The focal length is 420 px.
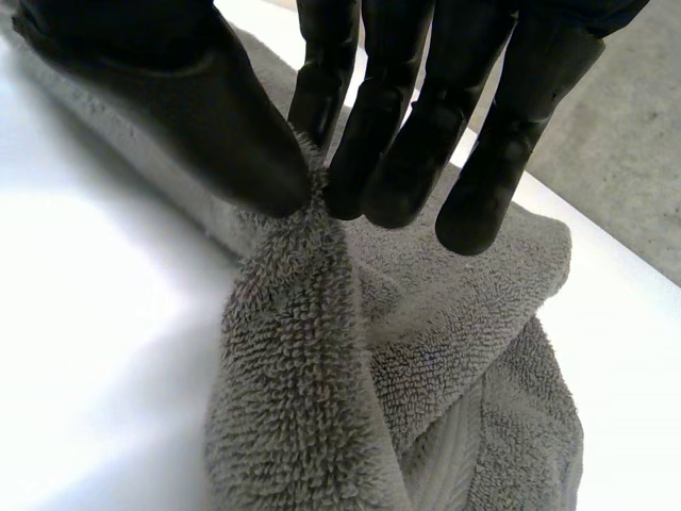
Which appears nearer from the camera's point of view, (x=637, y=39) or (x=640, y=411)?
(x=640, y=411)

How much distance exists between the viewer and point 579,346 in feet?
1.25

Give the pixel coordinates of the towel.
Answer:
[310, 362]

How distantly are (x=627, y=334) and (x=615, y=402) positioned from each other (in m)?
0.10

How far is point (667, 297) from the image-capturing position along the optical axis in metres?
0.52

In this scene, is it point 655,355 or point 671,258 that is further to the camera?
point 671,258

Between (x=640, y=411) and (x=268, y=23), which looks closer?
(x=640, y=411)

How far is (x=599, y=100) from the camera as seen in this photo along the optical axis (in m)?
0.59

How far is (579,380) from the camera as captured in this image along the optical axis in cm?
35.0

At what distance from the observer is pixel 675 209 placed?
1.799 feet

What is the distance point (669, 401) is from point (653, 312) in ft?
0.44

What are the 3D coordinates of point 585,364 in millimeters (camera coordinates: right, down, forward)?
(219, 99, 366)

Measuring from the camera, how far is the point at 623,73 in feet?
1.85

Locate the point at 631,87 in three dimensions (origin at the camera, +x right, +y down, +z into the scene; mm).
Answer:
(398, -222, 561)

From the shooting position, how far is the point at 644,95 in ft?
1.81

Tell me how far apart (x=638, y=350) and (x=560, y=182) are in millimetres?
310

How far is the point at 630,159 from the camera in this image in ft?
1.88

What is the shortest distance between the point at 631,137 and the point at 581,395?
0.41m
